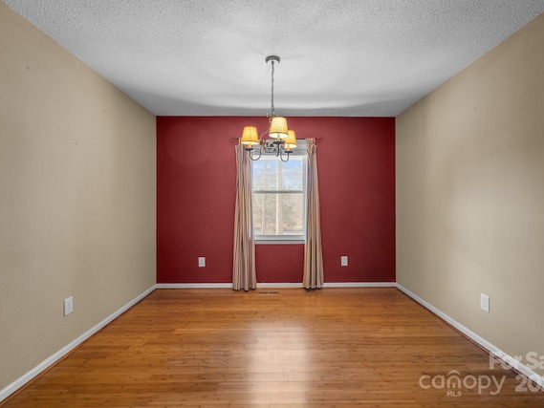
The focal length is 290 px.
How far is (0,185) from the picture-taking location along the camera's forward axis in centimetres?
190

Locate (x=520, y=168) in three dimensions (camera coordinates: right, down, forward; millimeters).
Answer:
(1842, -262, 2094)

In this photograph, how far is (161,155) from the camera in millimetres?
4330

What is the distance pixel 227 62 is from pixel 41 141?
1.61 m

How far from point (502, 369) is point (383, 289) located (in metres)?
2.04

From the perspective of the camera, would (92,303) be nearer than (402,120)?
Yes

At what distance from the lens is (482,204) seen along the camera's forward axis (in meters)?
2.50

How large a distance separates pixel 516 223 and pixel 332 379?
1790 millimetres

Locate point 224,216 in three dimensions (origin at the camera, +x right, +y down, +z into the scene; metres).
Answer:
(-0.70, 0.18, 4.34)

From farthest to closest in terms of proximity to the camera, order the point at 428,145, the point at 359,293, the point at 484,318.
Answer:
the point at 359,293
the point at 428,145
the point at 484,318

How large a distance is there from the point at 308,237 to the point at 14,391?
127 inches

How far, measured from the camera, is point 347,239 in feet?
14.1

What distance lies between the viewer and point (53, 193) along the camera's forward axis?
7.69 feet

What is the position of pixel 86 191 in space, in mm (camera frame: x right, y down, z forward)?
(-1711, -115, 2758)

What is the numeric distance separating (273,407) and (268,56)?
262 cm

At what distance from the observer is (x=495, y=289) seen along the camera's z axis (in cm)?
233

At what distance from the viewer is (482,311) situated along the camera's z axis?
8.12ft

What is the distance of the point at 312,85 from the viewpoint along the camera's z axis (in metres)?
3.17

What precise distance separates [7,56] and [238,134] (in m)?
2.67

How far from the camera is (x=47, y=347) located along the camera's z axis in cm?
227

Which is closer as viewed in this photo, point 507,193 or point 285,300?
point 507,193

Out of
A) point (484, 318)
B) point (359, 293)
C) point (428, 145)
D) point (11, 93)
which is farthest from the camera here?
point (359, 293)
